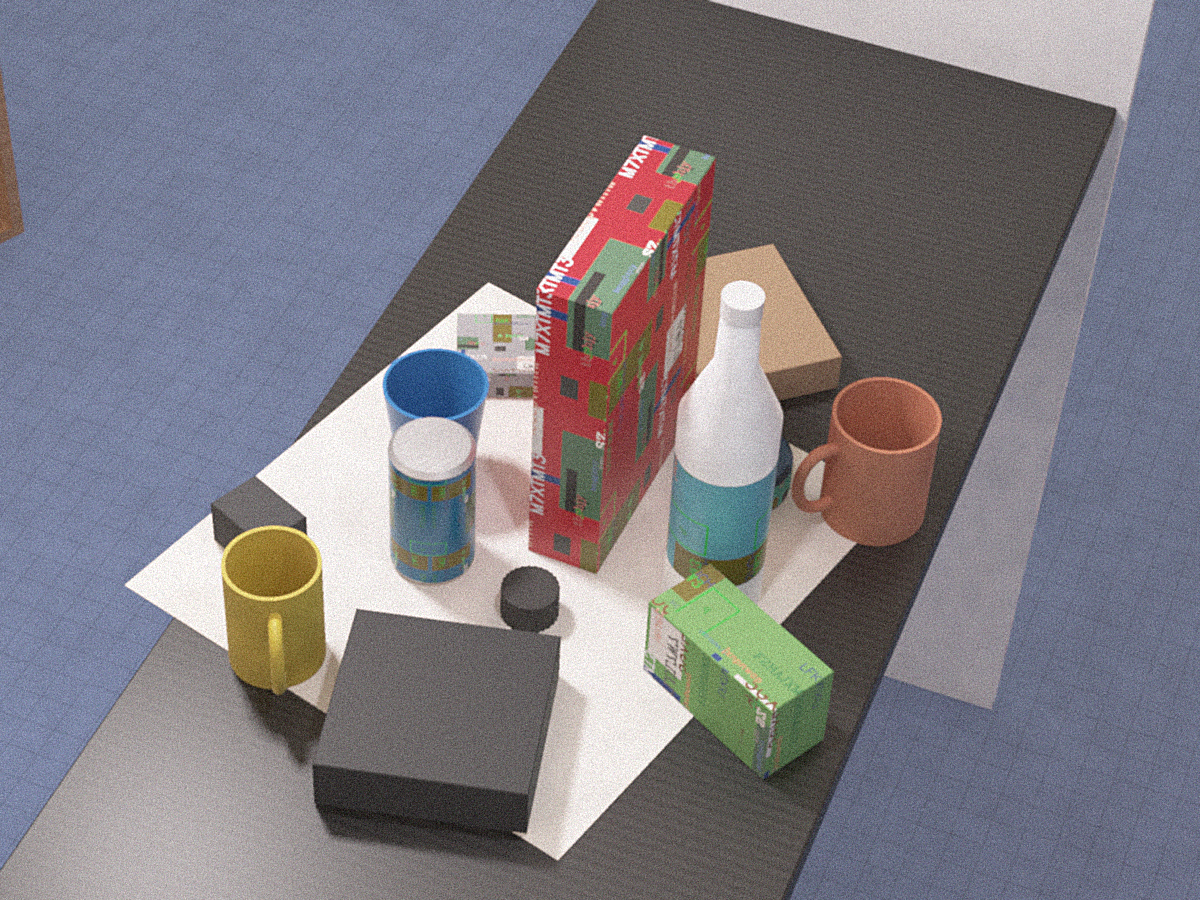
please estimate depth for the cap at (529, 599)
Close to 2.00 m.
From the box at (438, 721), how far is the cap at (529, 599)?
Roughly 0.15 m.
Compute the depth of the box at (438, 721) in camera coordinates.
I'd estimate 1.89 m.
How far is the mug at (274, 626) away from the spot at (310, 395)?
roughly 1.58 m
